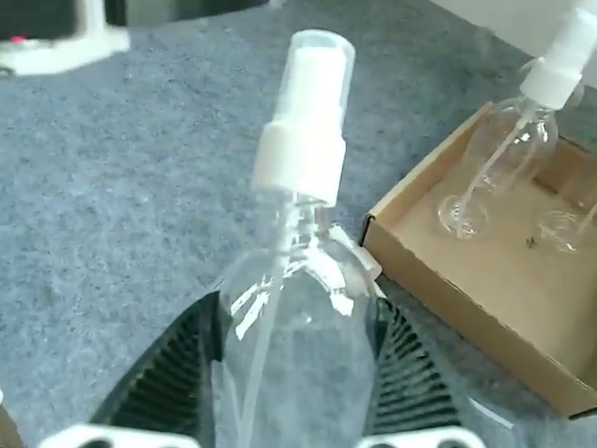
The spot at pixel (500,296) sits 26.4 cm from the camera.
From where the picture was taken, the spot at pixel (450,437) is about 7.4 cm away.
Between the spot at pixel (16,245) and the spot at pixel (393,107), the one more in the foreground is the spot at pixel (16,245).
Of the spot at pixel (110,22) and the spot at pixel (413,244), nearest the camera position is the spot at pixel (110,22).
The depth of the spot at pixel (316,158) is 10.2 cm.
